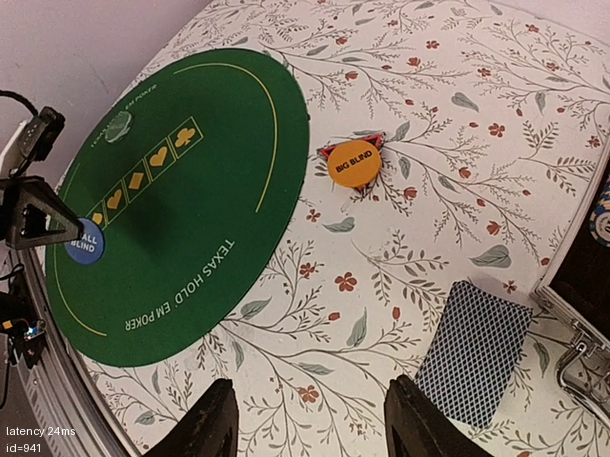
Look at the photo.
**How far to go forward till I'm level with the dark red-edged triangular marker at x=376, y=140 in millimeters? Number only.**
231

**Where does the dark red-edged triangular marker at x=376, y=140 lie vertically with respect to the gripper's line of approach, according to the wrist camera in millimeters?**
37 up

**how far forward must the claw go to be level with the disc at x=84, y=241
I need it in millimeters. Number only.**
177

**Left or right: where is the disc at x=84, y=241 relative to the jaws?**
left

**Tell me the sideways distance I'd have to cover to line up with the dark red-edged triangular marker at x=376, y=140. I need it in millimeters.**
63 right

